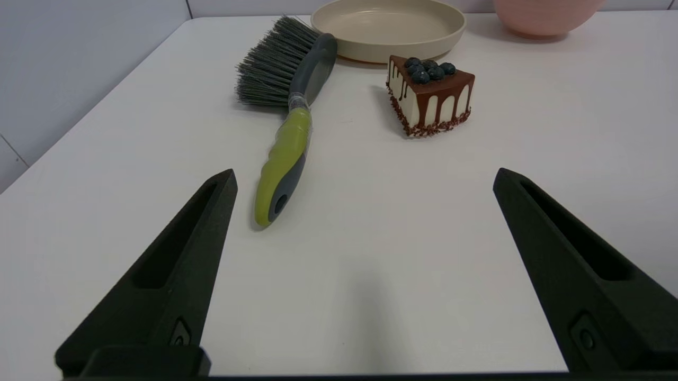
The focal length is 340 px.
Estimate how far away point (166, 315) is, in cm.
6.8
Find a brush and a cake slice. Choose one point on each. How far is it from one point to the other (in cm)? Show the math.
Brush: pixel (286, 66), depth ≈ 34.5 cm
Cake slice: pixel (429, 94), depth ≈ 28.6 cm
Gap across the image ≈ 13.8 cm
Depth gap = 34.5 − 28.6 = 5.9 cm
Total distance = √(gap across the image² + depth gap²) = √(13.8² + 5.9²) = 15.0 cm
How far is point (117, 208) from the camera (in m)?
0.254
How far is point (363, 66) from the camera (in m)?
0.430
